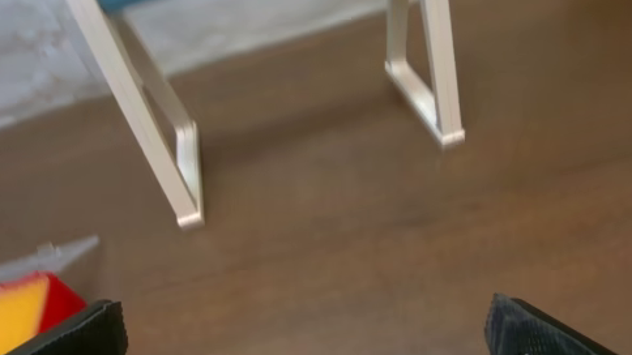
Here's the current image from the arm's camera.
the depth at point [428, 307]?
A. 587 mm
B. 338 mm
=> B.
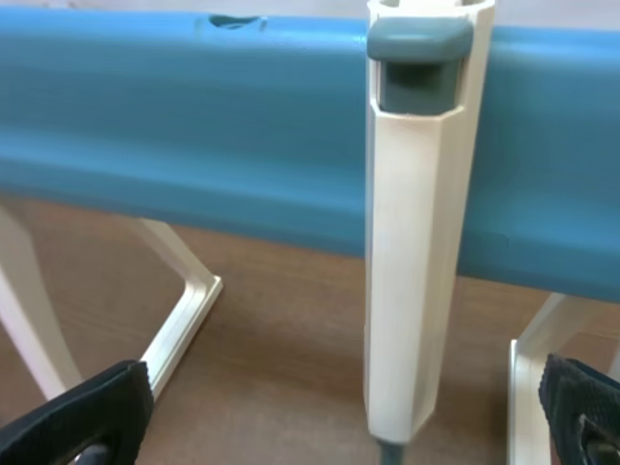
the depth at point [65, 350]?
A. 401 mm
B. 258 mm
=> B.
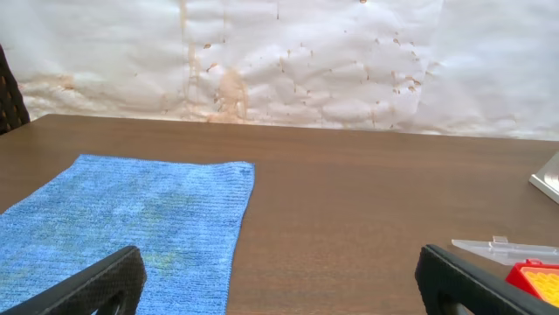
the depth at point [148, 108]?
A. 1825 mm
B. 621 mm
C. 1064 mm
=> B.
